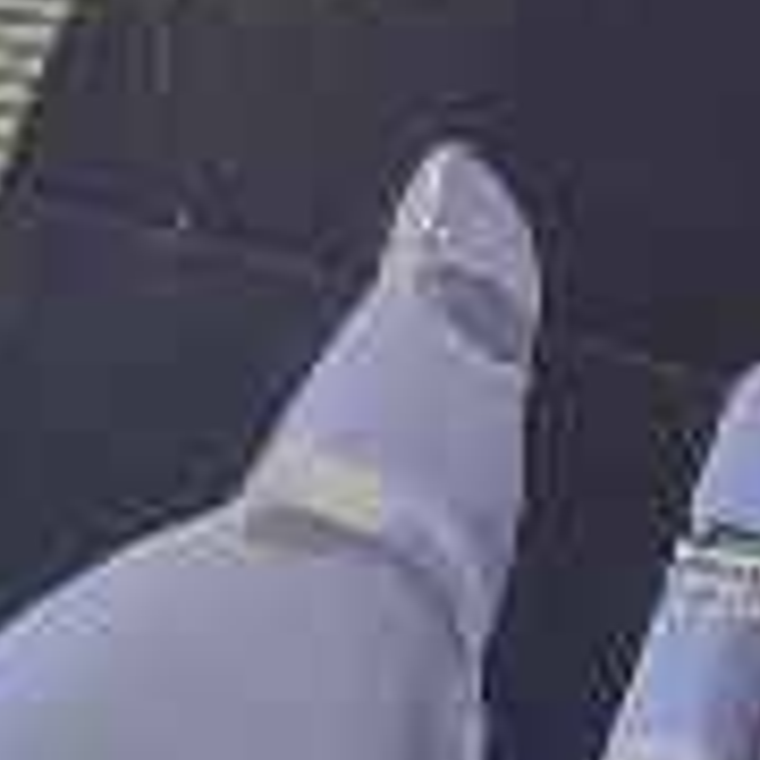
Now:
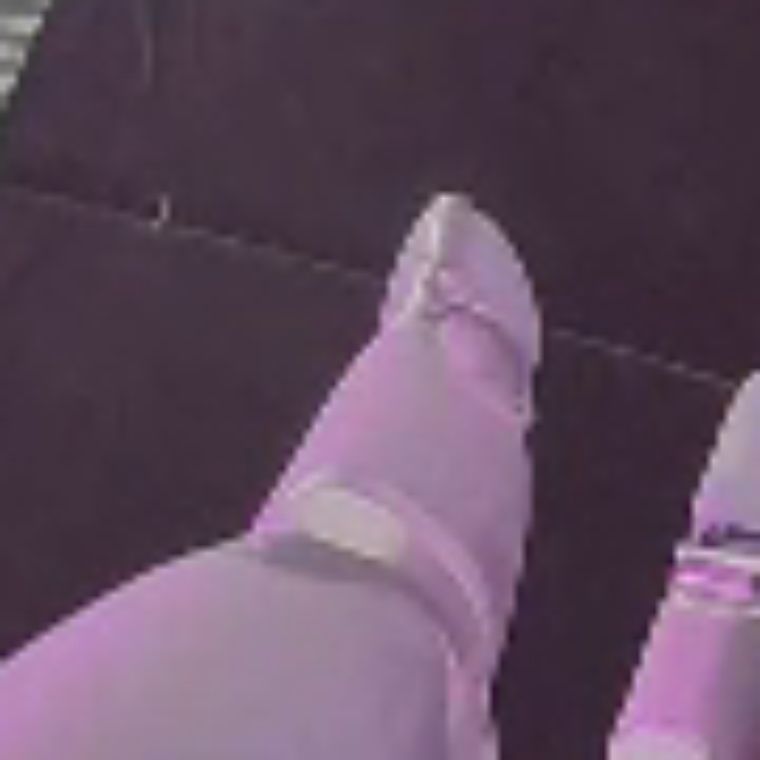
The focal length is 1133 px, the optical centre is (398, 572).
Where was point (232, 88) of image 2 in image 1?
[248, 101]
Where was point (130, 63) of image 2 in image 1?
[146, 75]
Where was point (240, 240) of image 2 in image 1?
[257, 253]
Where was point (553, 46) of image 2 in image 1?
[567, 57]
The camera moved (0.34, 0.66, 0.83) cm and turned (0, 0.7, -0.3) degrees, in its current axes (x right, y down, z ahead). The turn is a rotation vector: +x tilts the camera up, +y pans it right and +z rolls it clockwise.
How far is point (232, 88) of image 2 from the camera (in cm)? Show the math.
In image 1: (248, 101)
Lens distortion: too large to triangulate
Depth by eye ~ 102.4 cm
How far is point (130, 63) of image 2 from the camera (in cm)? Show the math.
In image 1: (146, 75)
Lens distortion: too large to triangulate
Depth by eye ~ 109.8 cm
